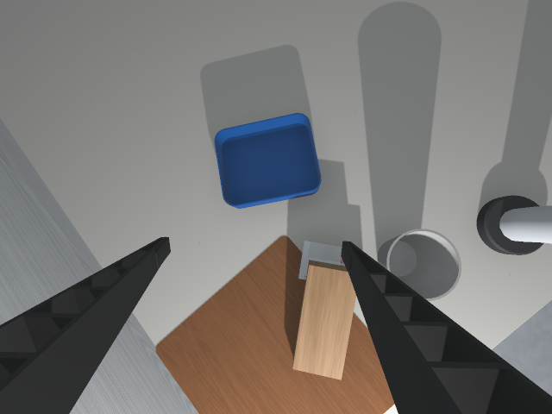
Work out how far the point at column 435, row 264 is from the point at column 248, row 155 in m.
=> 0.336m
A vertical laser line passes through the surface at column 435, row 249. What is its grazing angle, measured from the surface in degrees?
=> 8°
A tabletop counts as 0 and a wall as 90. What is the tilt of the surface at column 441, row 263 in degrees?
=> 82°
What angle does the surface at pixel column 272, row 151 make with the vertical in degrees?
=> 90°
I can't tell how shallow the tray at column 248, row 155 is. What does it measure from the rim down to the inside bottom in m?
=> 0.036m
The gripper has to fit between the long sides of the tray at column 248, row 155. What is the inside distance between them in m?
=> 0.128m
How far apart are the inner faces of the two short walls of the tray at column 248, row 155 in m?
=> 0.157m
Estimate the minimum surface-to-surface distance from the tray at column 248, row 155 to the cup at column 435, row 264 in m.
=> 0.130m
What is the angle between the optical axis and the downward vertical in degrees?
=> 9°
